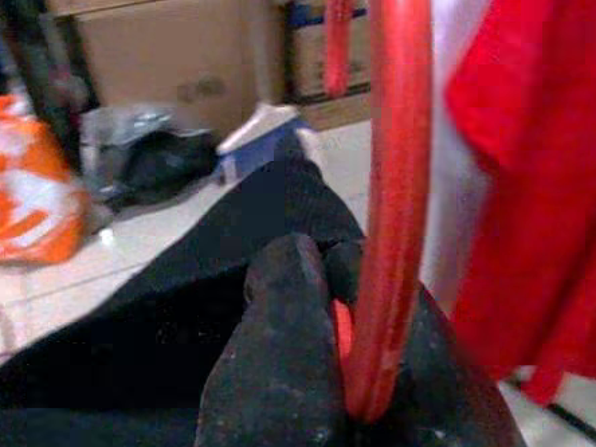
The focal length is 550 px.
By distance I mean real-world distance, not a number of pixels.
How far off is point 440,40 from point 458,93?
4.0 centimetres

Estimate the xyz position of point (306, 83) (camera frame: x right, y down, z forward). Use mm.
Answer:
(20, -312, 1207)

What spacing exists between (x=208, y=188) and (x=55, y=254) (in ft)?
1.09

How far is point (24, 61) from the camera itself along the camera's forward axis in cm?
105.6

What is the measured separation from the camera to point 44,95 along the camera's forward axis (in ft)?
3.68

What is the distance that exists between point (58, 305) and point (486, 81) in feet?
2.79

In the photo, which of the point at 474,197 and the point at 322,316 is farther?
the point at 474,197

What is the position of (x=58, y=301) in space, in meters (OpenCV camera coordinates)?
(-0.433, 0.140, 0.978)

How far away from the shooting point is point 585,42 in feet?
1.20

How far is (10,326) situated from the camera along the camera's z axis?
0.94 metres

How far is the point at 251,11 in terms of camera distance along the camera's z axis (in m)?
1.12

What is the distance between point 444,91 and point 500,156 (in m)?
0.06

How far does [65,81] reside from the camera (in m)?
1.15

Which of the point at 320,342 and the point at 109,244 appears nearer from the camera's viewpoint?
the point at 320,342

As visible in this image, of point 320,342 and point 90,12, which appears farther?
point 90,12

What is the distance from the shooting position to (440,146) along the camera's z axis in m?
0.45

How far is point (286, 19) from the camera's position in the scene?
115.5cm

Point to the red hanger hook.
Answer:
(388,148)
